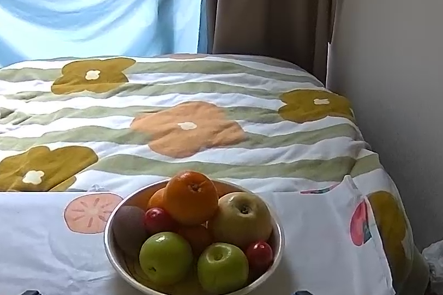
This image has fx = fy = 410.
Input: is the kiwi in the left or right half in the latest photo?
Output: Left
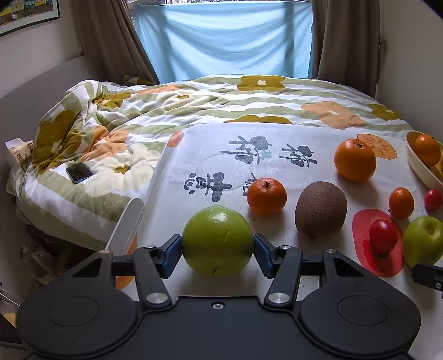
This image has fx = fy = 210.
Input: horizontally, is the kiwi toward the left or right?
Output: Right
